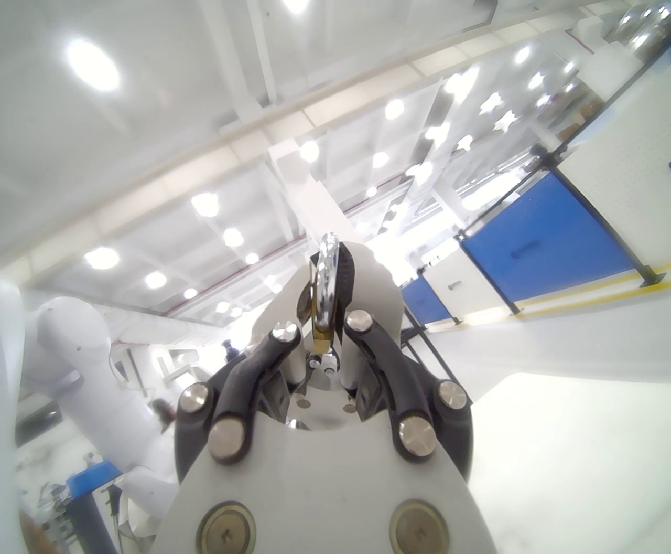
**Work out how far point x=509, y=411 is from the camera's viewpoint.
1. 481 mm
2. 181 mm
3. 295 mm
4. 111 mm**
1

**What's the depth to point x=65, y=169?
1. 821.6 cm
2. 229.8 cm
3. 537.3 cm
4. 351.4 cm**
2

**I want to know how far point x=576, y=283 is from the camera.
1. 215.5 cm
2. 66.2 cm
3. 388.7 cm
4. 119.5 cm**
1

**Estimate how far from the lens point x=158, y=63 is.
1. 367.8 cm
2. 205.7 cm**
2

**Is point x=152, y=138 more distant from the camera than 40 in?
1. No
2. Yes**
2

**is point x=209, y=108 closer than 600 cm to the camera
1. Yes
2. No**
1

